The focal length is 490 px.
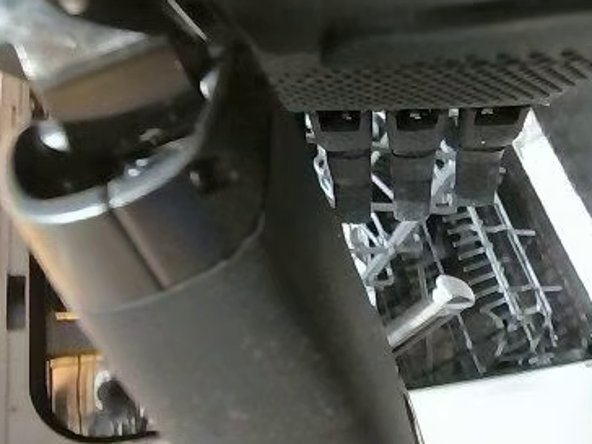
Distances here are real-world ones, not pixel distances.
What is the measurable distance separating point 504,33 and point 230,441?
64mm

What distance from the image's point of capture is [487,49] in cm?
6.7

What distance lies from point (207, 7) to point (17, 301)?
261 mm

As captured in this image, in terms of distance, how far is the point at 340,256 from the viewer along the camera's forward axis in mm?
69

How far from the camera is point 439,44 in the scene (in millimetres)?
66

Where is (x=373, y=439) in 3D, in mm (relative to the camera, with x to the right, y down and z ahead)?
(12, 34, 73)

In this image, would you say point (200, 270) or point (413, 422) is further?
point (413, 422)

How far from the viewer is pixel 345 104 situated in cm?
9.9

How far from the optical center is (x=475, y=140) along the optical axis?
145 mm

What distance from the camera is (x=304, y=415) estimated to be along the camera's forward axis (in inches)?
2.59

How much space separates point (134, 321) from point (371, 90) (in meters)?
0.057

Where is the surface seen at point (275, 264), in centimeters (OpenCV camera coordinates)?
(-0.2, 0.5, 5.7)

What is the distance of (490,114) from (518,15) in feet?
0.264

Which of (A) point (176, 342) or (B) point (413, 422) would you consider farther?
(B) point (413, 422)

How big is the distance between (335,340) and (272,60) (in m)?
0.040

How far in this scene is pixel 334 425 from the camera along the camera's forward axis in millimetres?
68

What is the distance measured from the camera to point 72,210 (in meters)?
0.052

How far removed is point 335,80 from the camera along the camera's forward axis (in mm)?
83

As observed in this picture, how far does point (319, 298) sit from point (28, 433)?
237 millimetres

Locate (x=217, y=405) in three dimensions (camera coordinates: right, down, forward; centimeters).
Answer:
(-1.0, 2.3, 6.2)
